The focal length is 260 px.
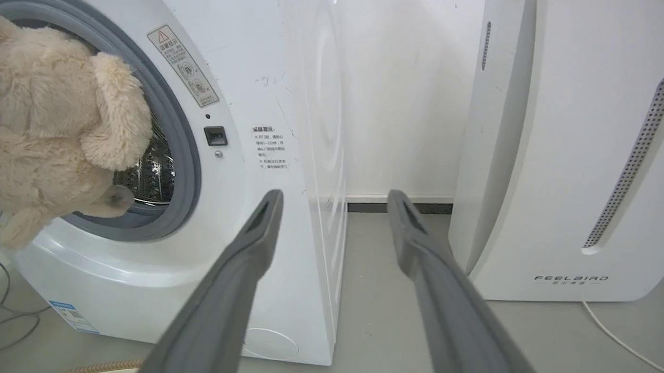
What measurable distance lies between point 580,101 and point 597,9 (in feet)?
0.36

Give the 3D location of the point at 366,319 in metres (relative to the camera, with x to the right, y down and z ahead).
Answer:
(0.079, 0.305, 0.604)

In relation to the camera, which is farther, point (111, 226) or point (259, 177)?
point (111, 226)

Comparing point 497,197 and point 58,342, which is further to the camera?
point 58,342

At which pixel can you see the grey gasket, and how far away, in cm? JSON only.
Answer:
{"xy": [184, 153], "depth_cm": 30.7}

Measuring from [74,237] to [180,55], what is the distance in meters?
0.40

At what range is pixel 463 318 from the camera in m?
0.06

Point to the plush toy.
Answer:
(55, 132)

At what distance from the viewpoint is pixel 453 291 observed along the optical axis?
6.8cm

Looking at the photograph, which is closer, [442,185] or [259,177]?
[259,177]

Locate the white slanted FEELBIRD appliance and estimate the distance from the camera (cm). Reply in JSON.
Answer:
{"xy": [566, 153], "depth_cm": 38.1}

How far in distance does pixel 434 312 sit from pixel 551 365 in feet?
2.15

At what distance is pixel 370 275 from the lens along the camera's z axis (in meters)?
0.71

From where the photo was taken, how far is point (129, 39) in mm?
251

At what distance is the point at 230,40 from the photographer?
22.0 centimetres

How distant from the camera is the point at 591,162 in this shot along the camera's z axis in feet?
1.25

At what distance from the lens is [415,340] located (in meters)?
0.56

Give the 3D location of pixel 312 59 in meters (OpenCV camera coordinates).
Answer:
(-0.025, -0.162, 0.331)

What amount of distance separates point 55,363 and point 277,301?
0.60 metres

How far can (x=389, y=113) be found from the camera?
73.6 cm
